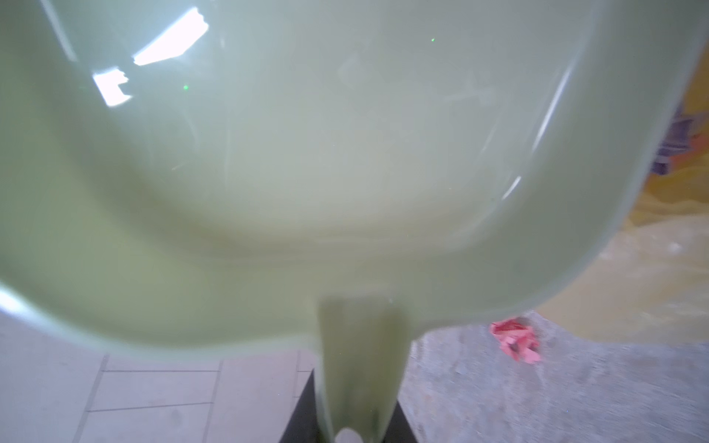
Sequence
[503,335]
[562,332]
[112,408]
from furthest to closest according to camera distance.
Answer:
[503,335] → [562,332] → [112,408]

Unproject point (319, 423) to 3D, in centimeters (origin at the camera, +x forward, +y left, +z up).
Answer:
(6.3, 0.6, -4.5)

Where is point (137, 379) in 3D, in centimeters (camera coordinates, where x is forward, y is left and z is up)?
(29.6, 24.6, -16.1)

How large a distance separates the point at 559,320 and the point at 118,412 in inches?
21.57

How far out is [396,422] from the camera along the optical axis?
0.065 meters

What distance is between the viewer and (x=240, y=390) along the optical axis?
36.2cm

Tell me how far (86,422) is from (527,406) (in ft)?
1.709

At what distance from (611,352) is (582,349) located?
25mm

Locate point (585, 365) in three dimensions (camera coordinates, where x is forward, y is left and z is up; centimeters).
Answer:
(29.6, -29.2, -14.5)

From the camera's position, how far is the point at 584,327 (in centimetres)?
30.6

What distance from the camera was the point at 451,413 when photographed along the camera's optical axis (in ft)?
1.254

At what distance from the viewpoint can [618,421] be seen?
26.8 centimetres

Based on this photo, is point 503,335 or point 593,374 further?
point 503,335

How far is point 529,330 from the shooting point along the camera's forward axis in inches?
13.45

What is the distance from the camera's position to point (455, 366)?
1.305 feet

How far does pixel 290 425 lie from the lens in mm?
63

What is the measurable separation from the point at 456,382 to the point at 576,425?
5.48 inches

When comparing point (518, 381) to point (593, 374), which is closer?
point (593, 374)

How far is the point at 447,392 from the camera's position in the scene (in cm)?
39.4

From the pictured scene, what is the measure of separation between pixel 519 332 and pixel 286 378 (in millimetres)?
359

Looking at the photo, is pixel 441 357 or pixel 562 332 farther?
pixel 441 357

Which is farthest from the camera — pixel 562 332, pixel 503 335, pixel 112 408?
pixel 503 335

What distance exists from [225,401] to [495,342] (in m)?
0.397
